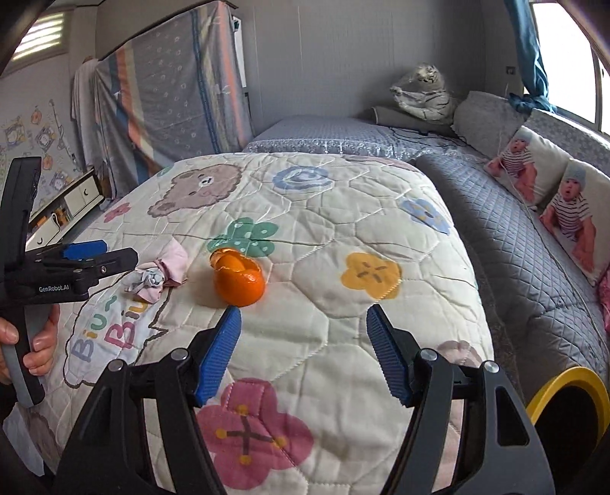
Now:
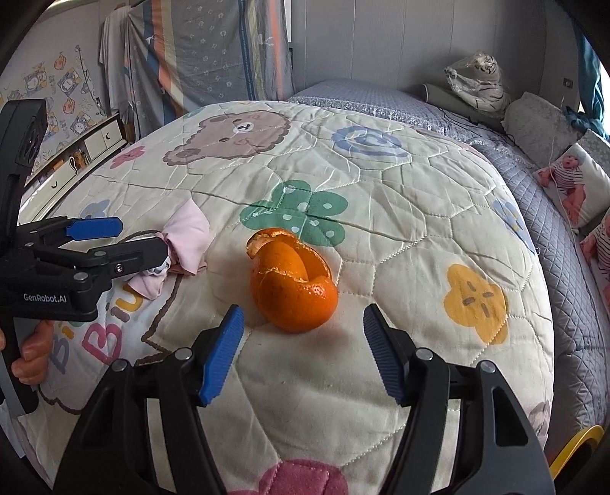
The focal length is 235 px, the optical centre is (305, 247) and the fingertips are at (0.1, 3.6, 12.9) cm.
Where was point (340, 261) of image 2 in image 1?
[270, 264]
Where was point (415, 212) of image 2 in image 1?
[327, 224]
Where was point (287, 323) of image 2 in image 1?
[235, 300]
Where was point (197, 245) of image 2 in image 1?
[180, 266]
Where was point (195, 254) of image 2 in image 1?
[180, 271]
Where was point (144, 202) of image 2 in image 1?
[139, 245]
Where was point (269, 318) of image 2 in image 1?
[225, 300]
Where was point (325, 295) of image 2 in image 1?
[255, 280]
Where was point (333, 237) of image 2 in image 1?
[267, 250]
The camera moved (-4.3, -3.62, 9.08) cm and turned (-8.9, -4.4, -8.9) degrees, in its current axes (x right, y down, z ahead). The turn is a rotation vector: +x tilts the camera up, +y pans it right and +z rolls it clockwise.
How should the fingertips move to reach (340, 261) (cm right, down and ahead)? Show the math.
Same point in image 1: (270, 264)
Lens distortion: small
With the camera's turn undone = (270, 264) rotated by (8.9, 4.4, 8.9) degrees = (289, 223)
Disparity in x = 289 - 340 = -51 px
Pixels from centre = 289 - 305 = -16 px
Depth = (focal length · move right - pixels from centre · move ahead) / disparity = (235 · (-4.3) - (-16) · 9.08) / (-51) = (-1010.5 - (-145.28)) / (-51) = -865.22 / (-51) = 17.0 cm
Right of the camera = (x - centre x) · depth / focal length = (340 - 305) · 17.0 / 235 = 2.5 cm
Down from the camera = (y - centre y) · depth / focal length = (261 - 247) · 17.0 / 235 = 1.0 cm
Offset = (right, down, depth) - fingertips = (2.5, 1.0, 17.0) - (0.1, 3.6, 12.9) = (2.4, -2.6, 4.1) cm
Between the fingers? no
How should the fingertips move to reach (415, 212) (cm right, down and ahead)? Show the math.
Same point in image 1: (327, 224)
Lens distortion: too large to triangulate
Depth by eye ≈ 19.8 cm
Right of the camera ≈ 10.2 cm
Down from the camera ≈ -3.2 cm
Offset = (right, down, depth) - fingertips = (10.2, -3.2, 19.8) - (0.1, 3.6, 12.9) = (10.1, -6.8, 6.9) cm
Between the fingers? no
